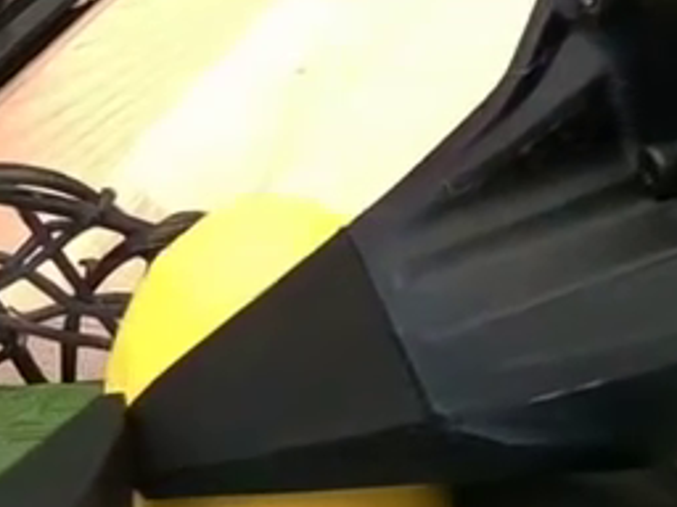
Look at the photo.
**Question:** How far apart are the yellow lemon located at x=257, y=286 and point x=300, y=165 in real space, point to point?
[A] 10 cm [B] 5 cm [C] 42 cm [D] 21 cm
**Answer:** D

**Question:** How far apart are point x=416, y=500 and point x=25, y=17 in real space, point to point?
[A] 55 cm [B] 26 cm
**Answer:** B

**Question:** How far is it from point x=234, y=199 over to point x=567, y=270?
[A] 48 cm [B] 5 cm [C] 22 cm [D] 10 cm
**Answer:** C

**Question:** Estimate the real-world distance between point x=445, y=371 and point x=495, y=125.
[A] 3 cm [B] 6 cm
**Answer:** A

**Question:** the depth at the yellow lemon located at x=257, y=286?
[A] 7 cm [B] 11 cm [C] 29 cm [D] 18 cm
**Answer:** B

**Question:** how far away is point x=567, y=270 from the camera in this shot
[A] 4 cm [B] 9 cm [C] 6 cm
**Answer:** B

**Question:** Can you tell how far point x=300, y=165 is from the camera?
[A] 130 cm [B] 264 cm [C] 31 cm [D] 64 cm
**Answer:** C

